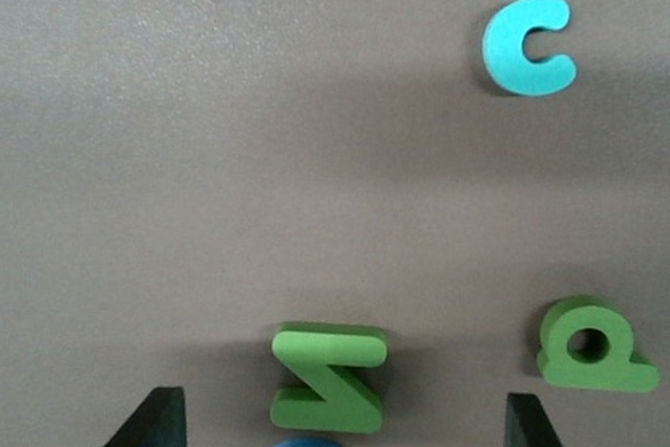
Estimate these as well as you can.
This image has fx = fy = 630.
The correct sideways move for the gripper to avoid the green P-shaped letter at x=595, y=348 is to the left.
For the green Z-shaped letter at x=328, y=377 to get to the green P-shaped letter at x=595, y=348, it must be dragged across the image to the right.
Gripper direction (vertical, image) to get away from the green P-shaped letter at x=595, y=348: down.
